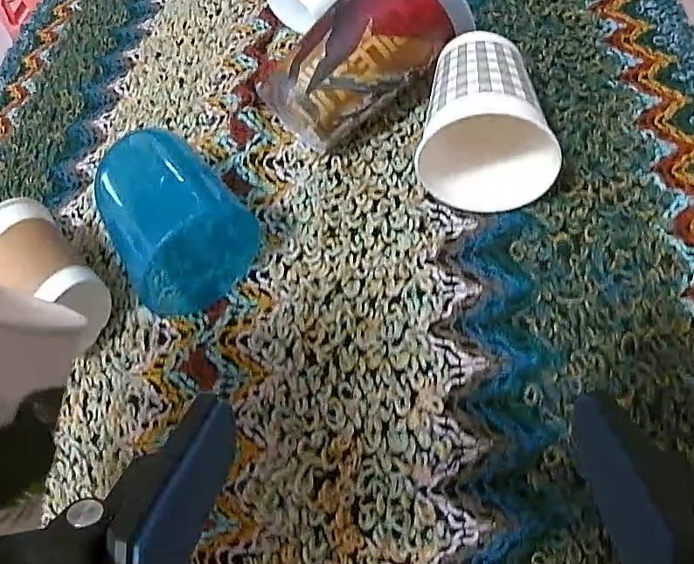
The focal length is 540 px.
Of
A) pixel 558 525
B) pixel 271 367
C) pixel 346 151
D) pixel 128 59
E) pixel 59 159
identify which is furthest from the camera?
pixel 128 59

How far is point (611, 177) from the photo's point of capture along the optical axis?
0.271 m

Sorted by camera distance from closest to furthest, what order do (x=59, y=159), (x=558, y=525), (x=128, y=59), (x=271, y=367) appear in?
(x=558, y=525) < (x=271, y=367) < (x=59, y=159) < (x=128, y=59)

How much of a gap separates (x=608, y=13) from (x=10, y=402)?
421mm

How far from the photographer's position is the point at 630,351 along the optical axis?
23.1cm

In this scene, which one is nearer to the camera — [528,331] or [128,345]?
[528,331]

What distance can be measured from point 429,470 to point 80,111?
0.373m

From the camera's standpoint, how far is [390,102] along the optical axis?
320mm

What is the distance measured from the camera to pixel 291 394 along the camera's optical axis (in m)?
0.260

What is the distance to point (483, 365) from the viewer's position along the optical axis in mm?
246

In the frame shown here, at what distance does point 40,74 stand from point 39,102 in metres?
0.046

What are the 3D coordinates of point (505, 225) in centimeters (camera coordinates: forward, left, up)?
(27.4, -8.3, 3.0)

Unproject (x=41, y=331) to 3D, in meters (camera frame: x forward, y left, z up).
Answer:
(0.146, 0.094, -0.016)

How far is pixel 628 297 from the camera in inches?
9.54

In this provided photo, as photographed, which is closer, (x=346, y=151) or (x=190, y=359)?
(x=190, y=359)

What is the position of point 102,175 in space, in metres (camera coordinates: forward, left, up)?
(0.279, 0.139, 0.058)

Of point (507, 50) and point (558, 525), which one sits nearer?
point (558, 525)

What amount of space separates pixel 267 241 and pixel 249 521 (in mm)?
150

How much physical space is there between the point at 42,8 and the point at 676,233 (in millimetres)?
664

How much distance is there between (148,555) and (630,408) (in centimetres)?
21.9

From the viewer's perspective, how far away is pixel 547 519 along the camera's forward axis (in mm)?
210

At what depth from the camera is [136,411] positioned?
0.271m

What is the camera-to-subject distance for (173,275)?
0.826 ft
